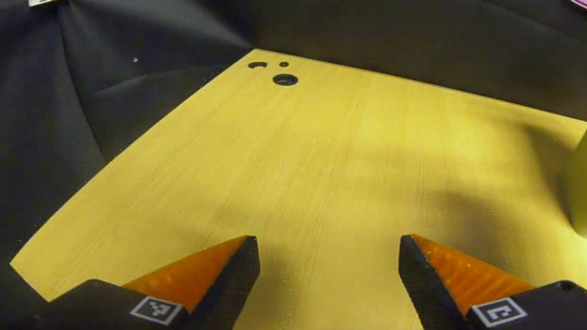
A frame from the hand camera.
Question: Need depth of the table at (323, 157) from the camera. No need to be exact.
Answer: 44 cm.

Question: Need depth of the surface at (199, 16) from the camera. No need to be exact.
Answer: 61 cm.

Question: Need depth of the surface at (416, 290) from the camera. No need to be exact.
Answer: 12 cm.

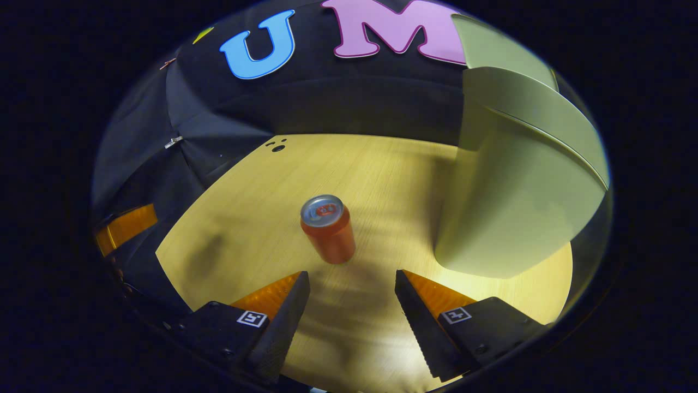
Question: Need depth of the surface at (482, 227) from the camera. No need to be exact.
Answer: 15 cm.

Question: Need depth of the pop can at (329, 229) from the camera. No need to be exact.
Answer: 19 cm.

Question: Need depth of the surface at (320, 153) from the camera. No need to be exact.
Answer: 54 cm.

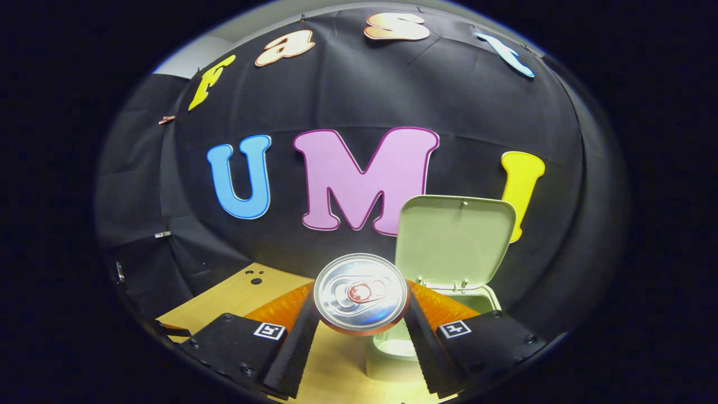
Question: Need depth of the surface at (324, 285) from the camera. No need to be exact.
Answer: 10 cm.

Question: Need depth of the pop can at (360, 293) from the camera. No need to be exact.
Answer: 10 cm.

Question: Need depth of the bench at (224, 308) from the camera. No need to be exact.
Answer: 44 cm.

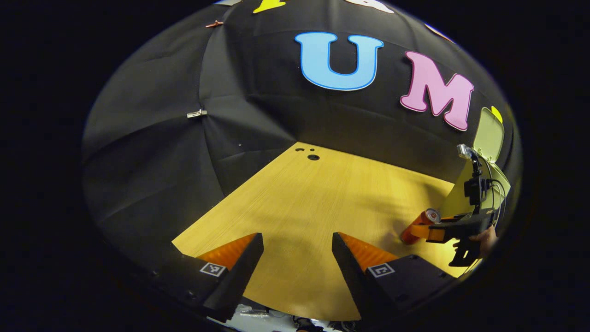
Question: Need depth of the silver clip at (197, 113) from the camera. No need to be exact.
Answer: 50 cm.

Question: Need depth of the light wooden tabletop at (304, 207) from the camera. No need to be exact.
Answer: 39 cm.

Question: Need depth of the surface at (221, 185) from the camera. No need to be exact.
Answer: 74 cm.

